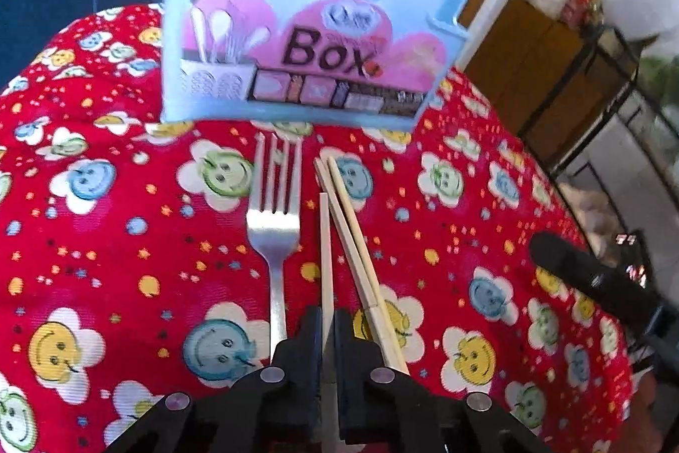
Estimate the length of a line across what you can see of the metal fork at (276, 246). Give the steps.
Physical span ≈ 2.1 cm
Edge pixels: (252, 246), (297, 247)
Span in pixels = sqrt((297 - 252)^2 + (247 - 246)^2) = 45 px
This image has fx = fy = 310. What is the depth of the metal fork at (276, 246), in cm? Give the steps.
Distance = focal length * physical span / span in pixels = 310 * 2.1 / 45 = 14.5 cm
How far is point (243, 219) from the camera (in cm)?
14.4
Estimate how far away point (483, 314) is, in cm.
15.5
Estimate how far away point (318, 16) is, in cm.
12.9
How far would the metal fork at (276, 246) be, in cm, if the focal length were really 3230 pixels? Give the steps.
Distance = focal length * physical span / span in pixels = 3230 * 2.1 / 45 = 150.7 cm
